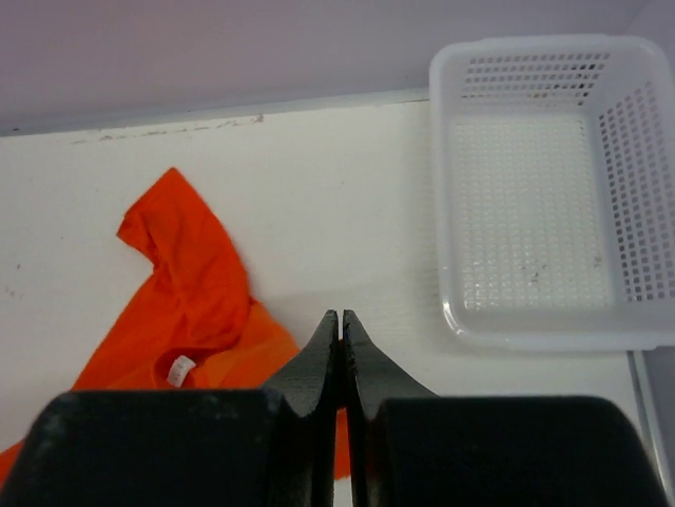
The direct distance between the spot at pixel (23, 323) and the white basket at (548, 330) works out to 65.1 centimetres.
Measured point to point, the spot at pixel (572, 316) and the spot at pixel (358, 49) are 42.1 centimetres apart.
In the real scene, the spot at pixel (103, 299) and the spot at pixel (286, 378) are separated by 55.8 centimetres, point to point.
distance from the spot at pixel (482, 58) to the spot at pixel (499, 17) is roughly 5.2 centimetres
In this image, the depth of the spot at pixel (23, 323) is roughly 54.9 centimetres.
